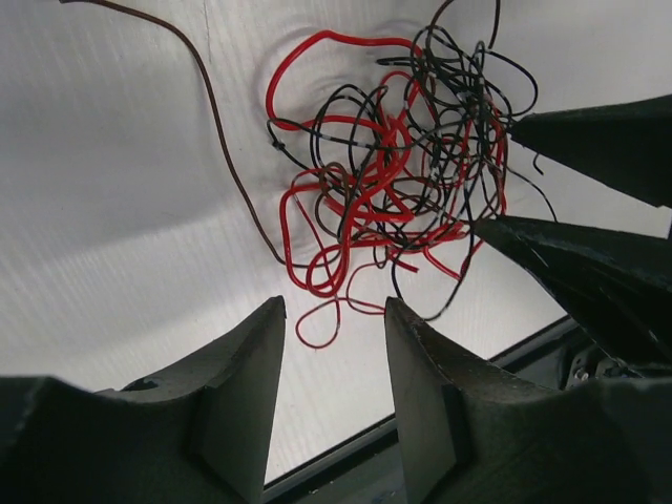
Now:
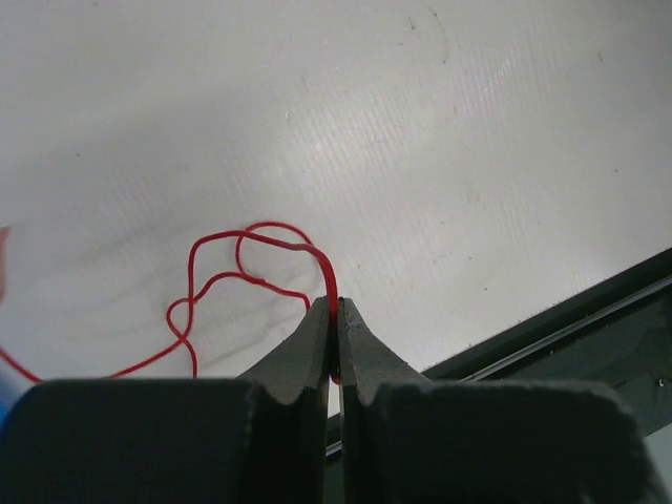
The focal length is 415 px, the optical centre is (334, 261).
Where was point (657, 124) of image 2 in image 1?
[608, 207]
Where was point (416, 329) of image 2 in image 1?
[360, 400]
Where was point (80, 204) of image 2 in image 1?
out of view
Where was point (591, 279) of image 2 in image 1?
[516, 338]
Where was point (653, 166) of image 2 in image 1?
hidden
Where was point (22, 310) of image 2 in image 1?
out of view
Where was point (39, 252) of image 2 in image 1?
out of view
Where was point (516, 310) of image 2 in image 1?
hidden
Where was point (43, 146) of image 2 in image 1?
out of view
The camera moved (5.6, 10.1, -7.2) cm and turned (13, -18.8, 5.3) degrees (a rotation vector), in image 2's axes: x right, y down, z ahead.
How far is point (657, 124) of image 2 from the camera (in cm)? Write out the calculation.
Same point in image 1: (608, 207)
Lens distortion: too large to triangulate
Depth by eye ~ 30.8 cm
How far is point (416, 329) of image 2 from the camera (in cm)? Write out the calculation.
Same point in image 1: (360, 400)
Lens distortion: small
Corrected for the turn = (360, 400) rotated by (-13, 18.8, -5.3) degrees = (539, 524)
Parallax in y = 524 - 329 = 195 px
Pixels from centre = 524 - 261 = 263 px
Depth = (focal length * move down - pixels from centre * move ahead) / parallax = (415 * 10.1 - 263 * (-7.2)) / 195 = (4191.5 - (-1893.6)) / 195 = 6085.1 / 195 = 31.2 cm
